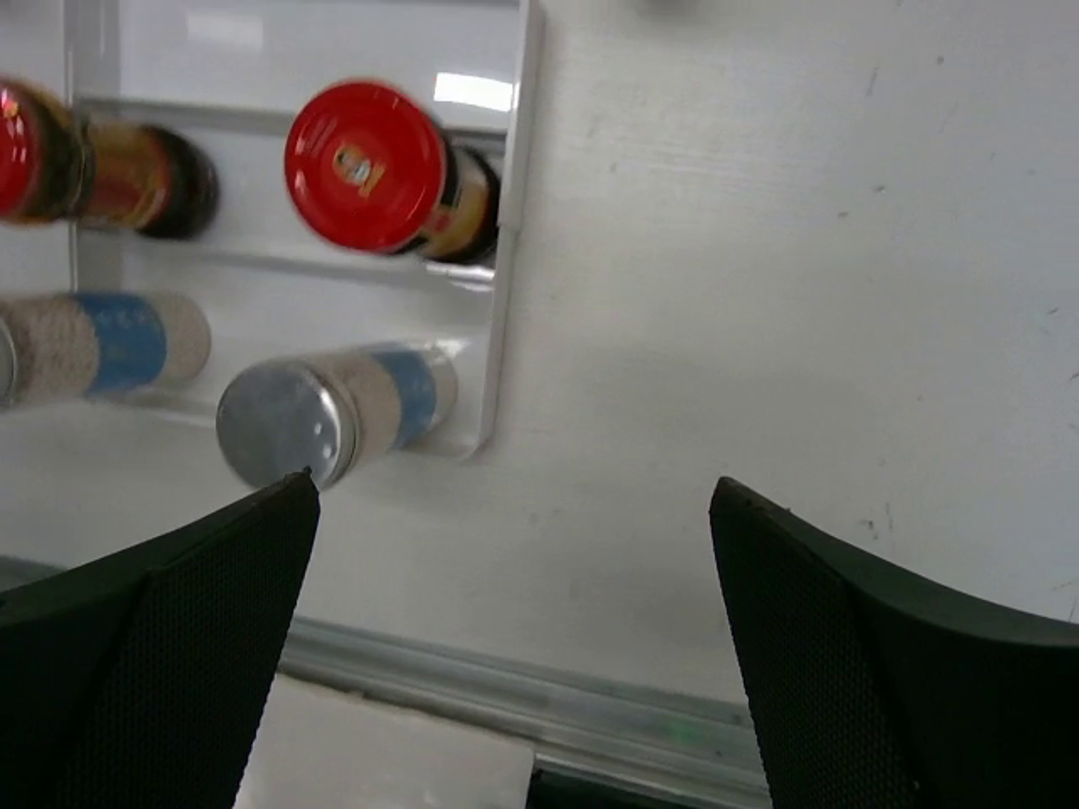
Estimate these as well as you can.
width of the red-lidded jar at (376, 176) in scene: 6 cm
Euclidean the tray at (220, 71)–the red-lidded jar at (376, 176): 22 cm
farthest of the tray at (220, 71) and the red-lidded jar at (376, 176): the tray
